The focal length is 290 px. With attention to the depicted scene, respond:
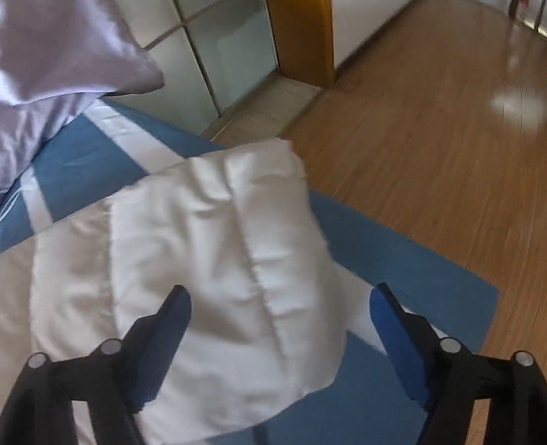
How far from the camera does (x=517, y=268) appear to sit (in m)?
0.695

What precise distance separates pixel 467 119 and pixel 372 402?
133.1 centimetres

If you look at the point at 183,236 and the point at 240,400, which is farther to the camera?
the point at 183,236

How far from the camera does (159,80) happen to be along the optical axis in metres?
0.364

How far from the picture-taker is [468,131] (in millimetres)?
967

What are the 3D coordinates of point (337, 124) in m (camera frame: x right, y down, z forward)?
(0.260, -0.399, 1.094)

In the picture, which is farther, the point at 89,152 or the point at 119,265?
the point at 89,152

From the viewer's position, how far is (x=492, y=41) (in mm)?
1312

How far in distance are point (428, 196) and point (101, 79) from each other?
96.8cm

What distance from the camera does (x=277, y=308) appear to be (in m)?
0.105

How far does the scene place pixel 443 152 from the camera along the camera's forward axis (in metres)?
0.943

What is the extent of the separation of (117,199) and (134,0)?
2.859ft

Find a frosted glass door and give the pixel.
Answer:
(209,17)

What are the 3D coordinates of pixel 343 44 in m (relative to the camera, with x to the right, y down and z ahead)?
(0.335, -0.857, 1.149)

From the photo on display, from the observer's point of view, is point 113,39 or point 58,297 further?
point 113,39

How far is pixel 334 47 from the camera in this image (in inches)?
42.94

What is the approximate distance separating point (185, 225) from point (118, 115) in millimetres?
209

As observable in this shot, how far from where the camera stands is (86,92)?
28.7 centimetres
